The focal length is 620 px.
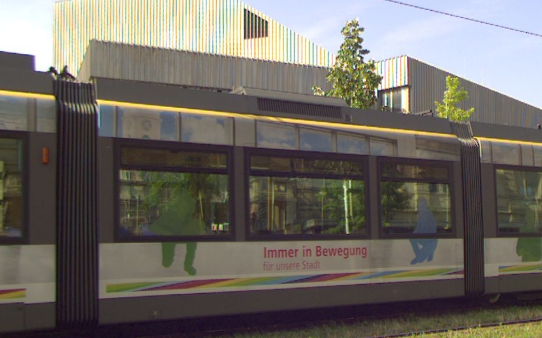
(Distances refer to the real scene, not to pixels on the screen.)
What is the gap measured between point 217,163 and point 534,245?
6.05m

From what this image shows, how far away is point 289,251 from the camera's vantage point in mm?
9002

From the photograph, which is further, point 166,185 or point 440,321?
point 440,321

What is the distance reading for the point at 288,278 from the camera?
8.94 m

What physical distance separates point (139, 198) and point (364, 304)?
16.2 feet

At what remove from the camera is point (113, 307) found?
779 cm

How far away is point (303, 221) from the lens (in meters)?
9.16

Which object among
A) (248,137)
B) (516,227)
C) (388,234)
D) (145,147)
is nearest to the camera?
(145,147)

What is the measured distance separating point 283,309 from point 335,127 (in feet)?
10.5

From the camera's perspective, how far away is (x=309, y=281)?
30.0 ft

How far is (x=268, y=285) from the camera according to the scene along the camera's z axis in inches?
348

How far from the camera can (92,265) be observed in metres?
7.76

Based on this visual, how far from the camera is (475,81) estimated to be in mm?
72949

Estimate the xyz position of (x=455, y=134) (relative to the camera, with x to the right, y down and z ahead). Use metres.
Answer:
(3.22, -0.58, 10.73)

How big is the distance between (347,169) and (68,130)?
17.8 feet

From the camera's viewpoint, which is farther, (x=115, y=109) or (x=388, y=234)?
(x=388, y=234)

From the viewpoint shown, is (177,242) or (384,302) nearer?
(177,242)

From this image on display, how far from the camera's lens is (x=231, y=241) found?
339 inches

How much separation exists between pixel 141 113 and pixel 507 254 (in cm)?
698

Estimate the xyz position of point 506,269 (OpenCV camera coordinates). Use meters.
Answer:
(4.33, 1.77, 11.09)

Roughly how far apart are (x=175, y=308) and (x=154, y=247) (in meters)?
0.82

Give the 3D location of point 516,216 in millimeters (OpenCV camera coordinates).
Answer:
(4574, 853, 11262)

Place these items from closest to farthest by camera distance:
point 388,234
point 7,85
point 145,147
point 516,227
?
point 7,85 < point 145,147 < point 388,234 < point 516,227
